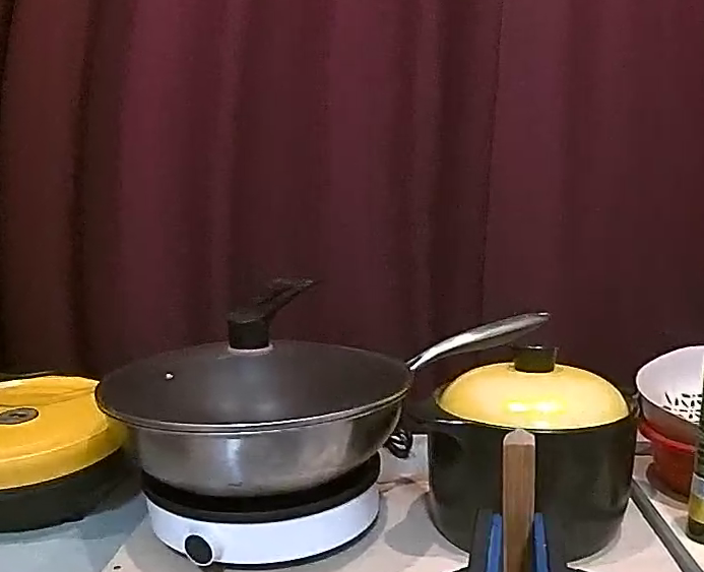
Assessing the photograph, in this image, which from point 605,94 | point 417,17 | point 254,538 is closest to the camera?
point 254,538

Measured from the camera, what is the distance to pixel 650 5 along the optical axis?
32.69 inches

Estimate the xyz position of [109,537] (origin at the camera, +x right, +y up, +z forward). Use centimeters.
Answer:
(-27.6, -25.2, 60.1)

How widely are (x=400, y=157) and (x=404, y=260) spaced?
0.160 m

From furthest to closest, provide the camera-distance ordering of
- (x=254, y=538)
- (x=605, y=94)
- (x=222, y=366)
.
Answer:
(x=605, y=94) → (x=222, y=366) → (x=254, y=538)

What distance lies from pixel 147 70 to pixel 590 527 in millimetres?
892

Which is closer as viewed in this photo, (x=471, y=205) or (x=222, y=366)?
(x=222, y=366)

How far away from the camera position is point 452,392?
1.996 feet

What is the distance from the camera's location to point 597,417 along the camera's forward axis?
1.760ft

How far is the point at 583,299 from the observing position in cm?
89.7

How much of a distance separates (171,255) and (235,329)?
389mm

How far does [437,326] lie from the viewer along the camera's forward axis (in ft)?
3.262

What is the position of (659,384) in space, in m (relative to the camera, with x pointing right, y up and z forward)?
(0.375, -0.117, 0.694)

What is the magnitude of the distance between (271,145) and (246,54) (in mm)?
161

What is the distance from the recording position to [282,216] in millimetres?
969

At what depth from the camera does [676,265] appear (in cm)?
88.1

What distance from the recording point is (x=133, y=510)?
0.662 m

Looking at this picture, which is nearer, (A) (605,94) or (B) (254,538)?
(B) (254,538)

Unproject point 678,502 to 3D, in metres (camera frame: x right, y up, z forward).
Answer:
(0.373, -0.250, 0.623)

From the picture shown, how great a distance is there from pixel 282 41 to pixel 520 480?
946mm

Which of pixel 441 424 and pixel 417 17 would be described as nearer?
pixel 441 424

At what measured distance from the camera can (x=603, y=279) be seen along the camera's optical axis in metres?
0.895

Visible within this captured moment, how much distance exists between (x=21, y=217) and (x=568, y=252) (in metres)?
0.894
